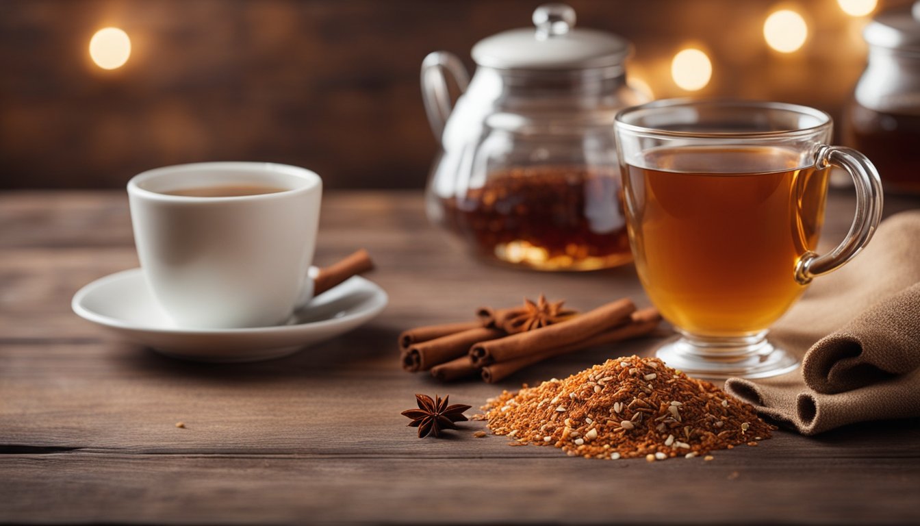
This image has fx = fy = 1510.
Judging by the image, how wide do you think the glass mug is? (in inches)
4.3 in
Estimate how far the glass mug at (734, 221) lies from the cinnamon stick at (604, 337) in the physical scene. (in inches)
3.3 in
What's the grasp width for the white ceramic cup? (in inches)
2.9 in
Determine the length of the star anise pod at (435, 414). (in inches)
1.0 in
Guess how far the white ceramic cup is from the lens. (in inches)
24.3 in
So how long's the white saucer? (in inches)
5.0 in
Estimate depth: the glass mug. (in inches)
23.5 in
